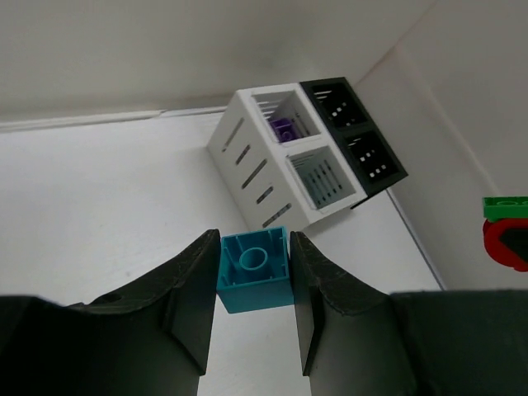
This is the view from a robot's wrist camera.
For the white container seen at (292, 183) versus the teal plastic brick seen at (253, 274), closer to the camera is the teal plastic brick.
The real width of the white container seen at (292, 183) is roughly 16.1 cm.
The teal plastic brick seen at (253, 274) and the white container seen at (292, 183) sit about 24.1 cm from each other.
